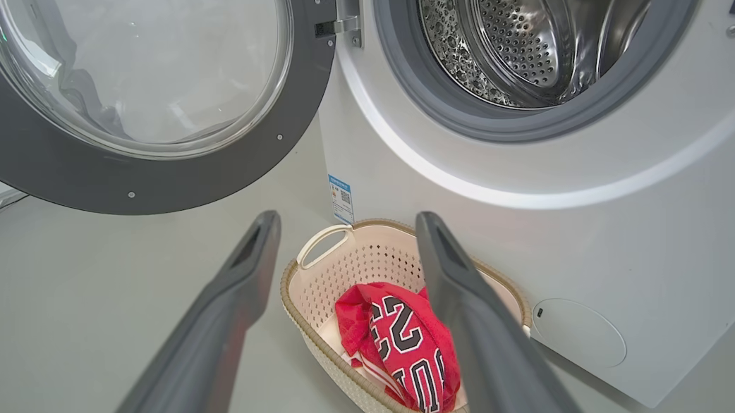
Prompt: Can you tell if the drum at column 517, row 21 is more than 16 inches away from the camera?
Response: yep

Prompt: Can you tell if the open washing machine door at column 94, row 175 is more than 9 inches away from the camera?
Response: yep

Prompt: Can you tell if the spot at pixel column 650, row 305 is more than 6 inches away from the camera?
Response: yep

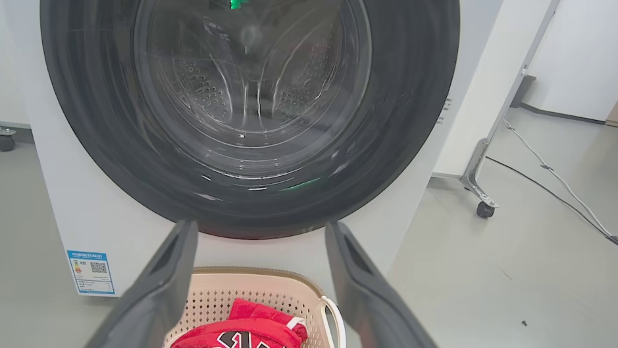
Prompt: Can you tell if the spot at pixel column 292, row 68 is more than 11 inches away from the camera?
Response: yep

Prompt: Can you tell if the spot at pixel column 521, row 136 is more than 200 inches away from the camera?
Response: nope

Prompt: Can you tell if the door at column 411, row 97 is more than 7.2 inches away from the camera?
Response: yep

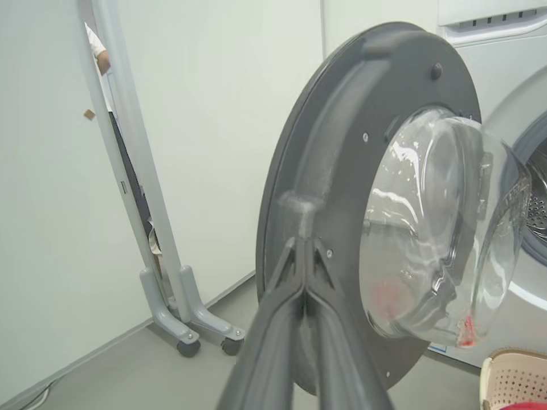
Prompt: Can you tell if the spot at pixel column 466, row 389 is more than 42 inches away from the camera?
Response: nope

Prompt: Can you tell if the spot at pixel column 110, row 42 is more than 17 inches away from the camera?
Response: yep

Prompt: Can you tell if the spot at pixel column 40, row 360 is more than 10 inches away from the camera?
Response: yep

